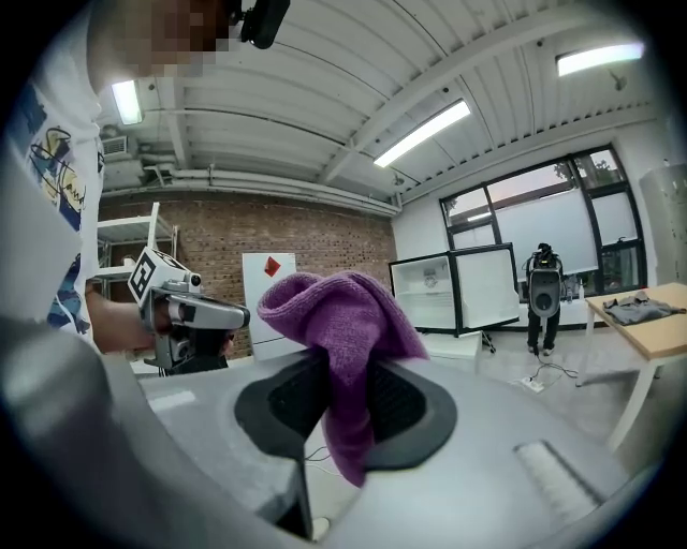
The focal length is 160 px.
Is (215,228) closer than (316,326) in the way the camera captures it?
No

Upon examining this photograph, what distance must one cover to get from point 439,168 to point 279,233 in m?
2.581

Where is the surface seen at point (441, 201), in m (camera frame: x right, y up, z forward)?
(1.697, 1.284, 2.554)

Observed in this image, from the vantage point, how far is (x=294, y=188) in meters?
1.890

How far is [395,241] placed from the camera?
331.5cm

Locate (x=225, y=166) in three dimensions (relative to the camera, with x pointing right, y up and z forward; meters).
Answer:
(-1.536, 1.328, 1.538)

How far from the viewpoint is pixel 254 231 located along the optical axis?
1829mm

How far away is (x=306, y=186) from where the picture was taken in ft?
6.167

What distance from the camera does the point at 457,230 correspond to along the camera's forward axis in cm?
243.0

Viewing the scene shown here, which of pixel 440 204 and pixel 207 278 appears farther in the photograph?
pixel 440 204

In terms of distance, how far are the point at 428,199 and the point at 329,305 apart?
321.7cm

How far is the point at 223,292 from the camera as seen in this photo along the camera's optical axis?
1567 millimetres

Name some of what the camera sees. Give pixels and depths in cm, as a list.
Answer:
- fridge [430,287]: 94.1 cm
- cloth [340,314]: 9.5 cm

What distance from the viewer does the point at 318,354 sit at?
92 mm

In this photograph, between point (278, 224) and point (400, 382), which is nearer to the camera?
point (400, 382)

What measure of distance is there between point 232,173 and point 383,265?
107.30 inches

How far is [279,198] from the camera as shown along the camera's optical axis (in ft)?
6.679

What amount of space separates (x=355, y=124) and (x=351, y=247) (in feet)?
5.694
